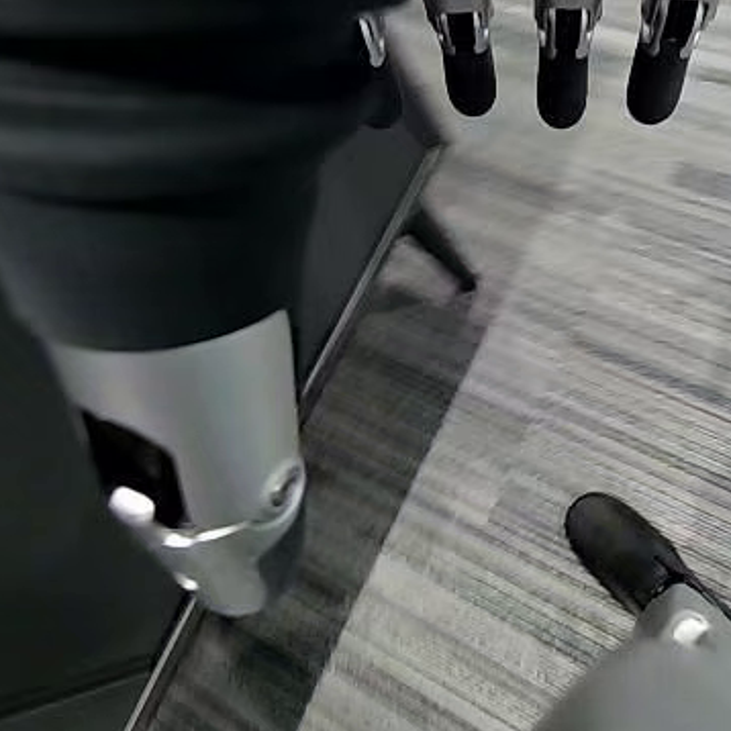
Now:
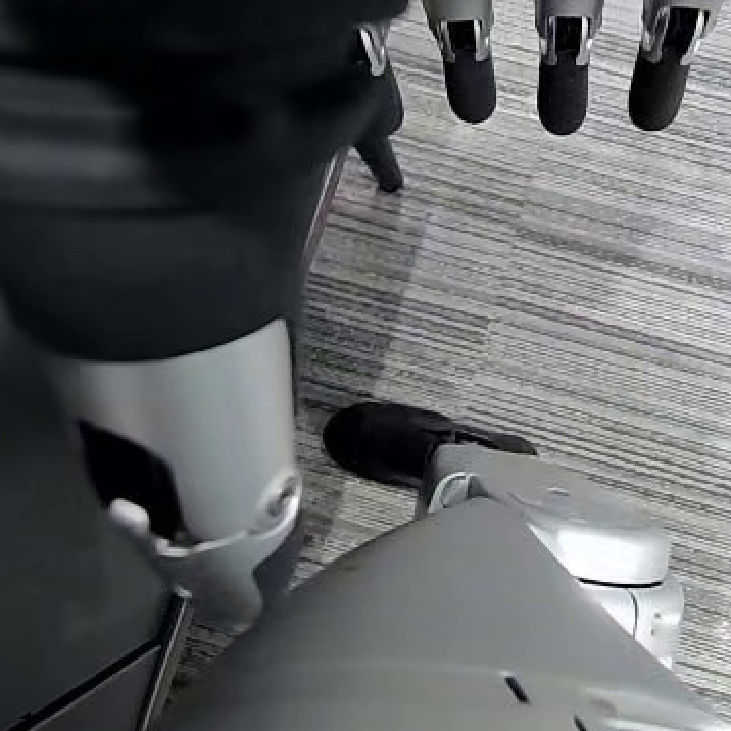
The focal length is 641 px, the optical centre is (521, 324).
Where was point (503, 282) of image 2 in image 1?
[549, 386]
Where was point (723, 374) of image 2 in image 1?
out of view
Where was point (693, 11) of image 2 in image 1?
on the gripper
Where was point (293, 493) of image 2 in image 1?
on the gripper
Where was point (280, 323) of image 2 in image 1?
on the gripper
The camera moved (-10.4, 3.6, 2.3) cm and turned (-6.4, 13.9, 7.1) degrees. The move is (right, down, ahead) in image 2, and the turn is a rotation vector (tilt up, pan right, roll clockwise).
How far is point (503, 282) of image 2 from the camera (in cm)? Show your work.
Match in image 1: (549, 386)
Lens distortion: small
Corrected for the turn = (549, 386) rotated by (6.4, -13.9, -7.1) degrees = (395, 320)
Disparity in x = 395 - 503 = -108 px
Pixels from centre = 395 - 521 = -126 px
Depth = (focal length * move right - pixels from centre * move ahead) / disparity = (641 * (-10.4) - (-126) * 2.3) / (-108) = (-6666.4 - (-289.8)) / (-108) = -6376.6 / (-108) = 59.0 cm
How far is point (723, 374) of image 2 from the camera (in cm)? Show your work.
Match in image 1: out of view, so can't triangulate
Depth ~ 56.8 cm
